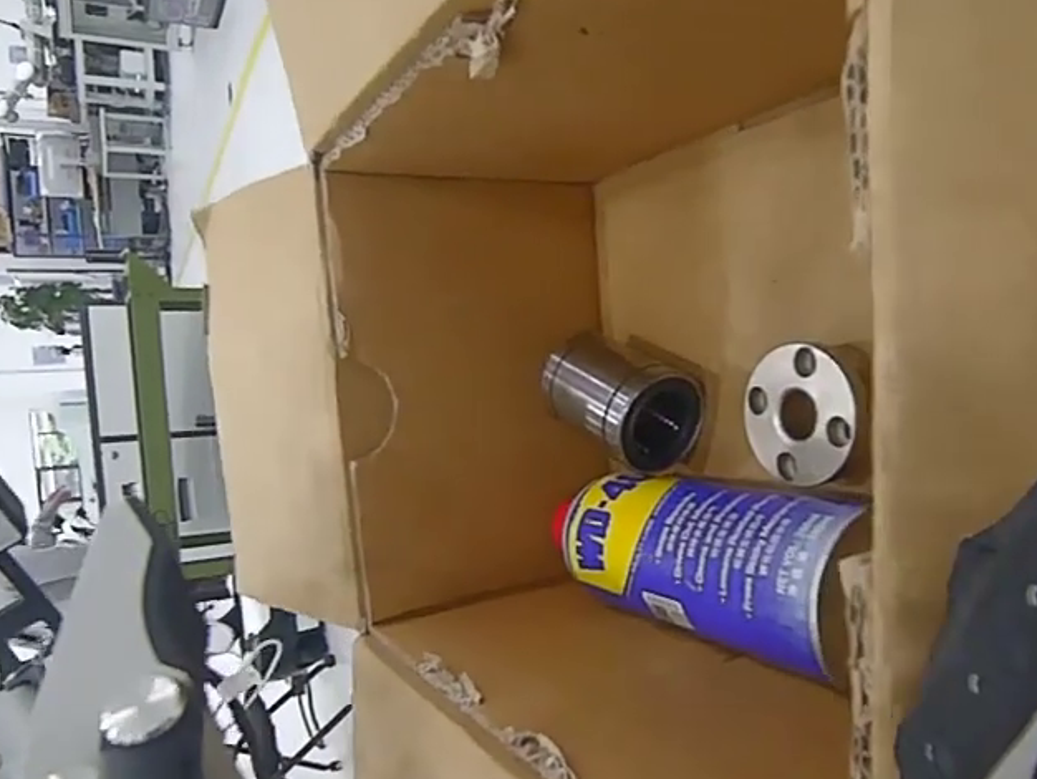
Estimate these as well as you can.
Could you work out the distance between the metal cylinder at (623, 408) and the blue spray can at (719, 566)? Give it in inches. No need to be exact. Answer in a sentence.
Between the metal cylinder at (623, 408) and the blue spray can at (719, 566), the distance is 4 in.
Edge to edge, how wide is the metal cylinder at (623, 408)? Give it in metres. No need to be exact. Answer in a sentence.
The estimated width of the metal cylinder at (623, 408) is 0.04 m.
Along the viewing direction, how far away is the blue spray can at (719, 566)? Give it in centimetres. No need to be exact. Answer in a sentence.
The blue spray can at (719, 566) sits 30 cm from the camera.
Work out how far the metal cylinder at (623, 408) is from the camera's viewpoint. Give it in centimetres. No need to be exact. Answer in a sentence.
The camera sees the metal cylinder at (623, 408) at a depth of 36 cm.
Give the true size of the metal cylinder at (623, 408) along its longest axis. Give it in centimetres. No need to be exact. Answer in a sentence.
The maximum extent of the metal cylinder at (623, 408) is roughly 8 cm.
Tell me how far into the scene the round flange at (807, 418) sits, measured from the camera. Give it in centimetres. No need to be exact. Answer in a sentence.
In this image, the depth of the round flange at (807, 418) is roughly 32 cm.
